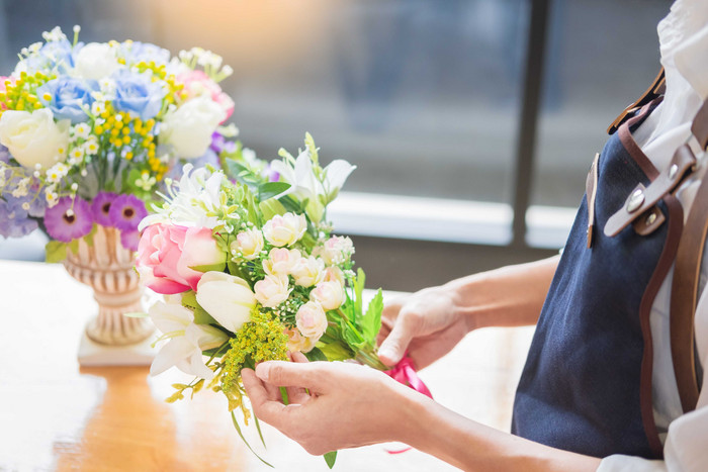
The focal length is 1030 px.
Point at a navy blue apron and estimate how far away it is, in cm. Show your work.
Pixel: (600, 322)
Edges: (576, 450), (645, 107)
Apparent size = √((645 − 576)² + (450 − 107)²) = 350 px
True size ≈ 32.4 cm
Distance = focal length × true size ÷ apparent size = 1030 × 32.4 ÷ 350 = 95.3 cm
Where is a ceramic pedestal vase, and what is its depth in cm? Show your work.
Pixel: (111, 302)
Edges: (98, 226), (122, 364)
Apparent size = √((122 − 98)² + (364 − 226)²) = 140 px
True size ≈ 18.1 cm
Distance = focal length × true size ÷ apparent size = 1030 × 18.1 ÷ 140 = 133.2 cm
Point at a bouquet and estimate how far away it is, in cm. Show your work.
Pixel: (254, 271)
Edges: (251, 153), (257, 422)
Apparent size = √((257 − 251)² + (422 − 153)²) = 269 px
True size ≈ 27.2 cm
Distance = focal length × true size ÷ apparent size = 1030 × 27.2 ÷ 269 = 104.1 cm
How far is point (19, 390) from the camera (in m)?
1.276
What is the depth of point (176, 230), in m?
1.009
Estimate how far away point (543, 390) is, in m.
1.050
